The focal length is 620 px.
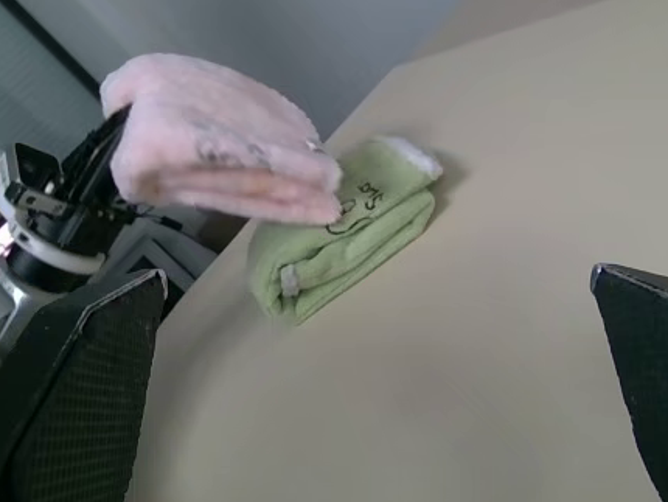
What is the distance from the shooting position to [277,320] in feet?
1.65

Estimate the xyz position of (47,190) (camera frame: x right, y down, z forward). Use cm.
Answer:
(-19.0, -4.0, 40.2)

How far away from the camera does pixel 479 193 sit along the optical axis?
437 millimetres

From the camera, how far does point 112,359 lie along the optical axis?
0.08 meters

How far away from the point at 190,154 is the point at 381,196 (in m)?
0.15

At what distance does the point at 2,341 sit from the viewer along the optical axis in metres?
0.41

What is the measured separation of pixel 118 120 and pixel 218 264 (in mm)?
320

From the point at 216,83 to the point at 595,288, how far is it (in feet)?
1.17

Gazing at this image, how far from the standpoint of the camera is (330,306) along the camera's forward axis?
0.46 meters

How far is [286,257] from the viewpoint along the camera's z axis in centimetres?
46.5

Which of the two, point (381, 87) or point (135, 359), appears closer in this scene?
point (135, 359)

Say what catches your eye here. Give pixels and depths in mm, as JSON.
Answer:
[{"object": "folded green towel", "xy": [340, 235], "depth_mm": 452}]

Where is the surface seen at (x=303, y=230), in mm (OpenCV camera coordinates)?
(-23, -16, 476)

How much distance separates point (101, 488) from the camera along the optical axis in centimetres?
7.3

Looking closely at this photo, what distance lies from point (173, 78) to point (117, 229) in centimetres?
11.4

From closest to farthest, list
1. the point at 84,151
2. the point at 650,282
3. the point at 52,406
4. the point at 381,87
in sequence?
1. the point at 52,406
2. the point at 650,282
3. the point at 84,151
4. the point at 381,87

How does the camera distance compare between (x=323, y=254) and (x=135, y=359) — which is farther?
(x=323, y=254)

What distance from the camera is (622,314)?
0.09 meters
